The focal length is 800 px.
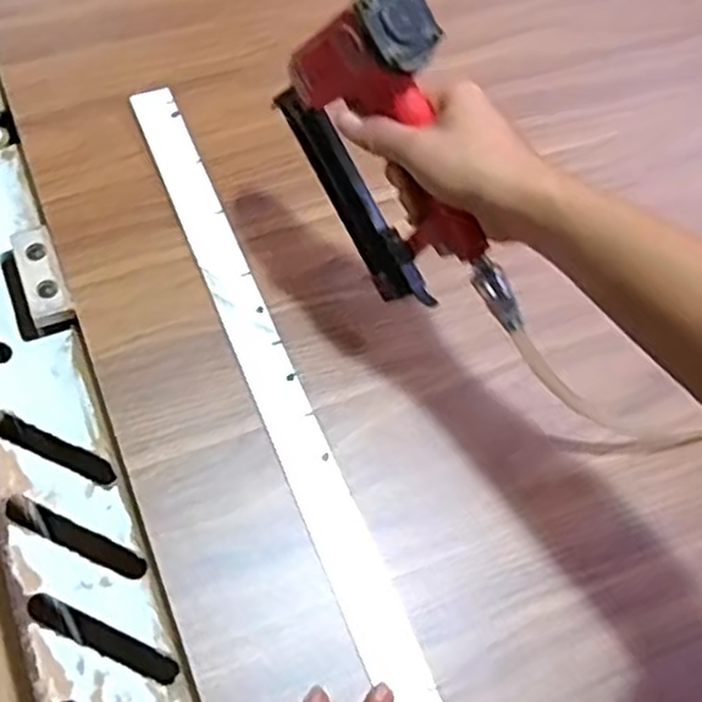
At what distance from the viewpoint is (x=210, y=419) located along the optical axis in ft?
2.14

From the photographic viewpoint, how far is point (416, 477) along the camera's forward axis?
2.134 feet

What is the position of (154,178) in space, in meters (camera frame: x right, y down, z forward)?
(-0.192, -0.166, 0.741)

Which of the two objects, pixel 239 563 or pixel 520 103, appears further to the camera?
pixel 520 103

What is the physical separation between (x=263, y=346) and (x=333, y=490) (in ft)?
0.45

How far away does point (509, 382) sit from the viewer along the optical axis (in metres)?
0.72

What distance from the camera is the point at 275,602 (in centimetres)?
59.8

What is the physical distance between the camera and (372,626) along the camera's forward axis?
60.0 centimetres

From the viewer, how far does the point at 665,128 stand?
2.969 ft

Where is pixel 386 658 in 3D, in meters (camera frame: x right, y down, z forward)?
(0.021, 0.220, 0.591)

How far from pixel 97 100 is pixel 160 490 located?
0.41 m

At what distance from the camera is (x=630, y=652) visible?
2.109 feet

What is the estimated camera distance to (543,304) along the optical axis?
0.74 metres

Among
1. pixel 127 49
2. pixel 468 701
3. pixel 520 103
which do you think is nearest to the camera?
pixel 468 701

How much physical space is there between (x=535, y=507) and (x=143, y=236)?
41.6 centimetres

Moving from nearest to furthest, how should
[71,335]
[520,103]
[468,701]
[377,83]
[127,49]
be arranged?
[377,83] → [468,701] → [71,335] → [127,49] → [520,103]

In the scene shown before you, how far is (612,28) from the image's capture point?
95.9 centimetres

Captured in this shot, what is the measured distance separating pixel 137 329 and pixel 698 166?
24.23 inches

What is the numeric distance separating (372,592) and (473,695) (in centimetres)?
9.5

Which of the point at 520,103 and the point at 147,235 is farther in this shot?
the point at 520,103

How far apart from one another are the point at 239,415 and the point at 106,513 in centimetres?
13.3

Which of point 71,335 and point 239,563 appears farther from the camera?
point 71,335

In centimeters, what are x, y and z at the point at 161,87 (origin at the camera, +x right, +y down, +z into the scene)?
(-19.7, -27.2, 78.7)
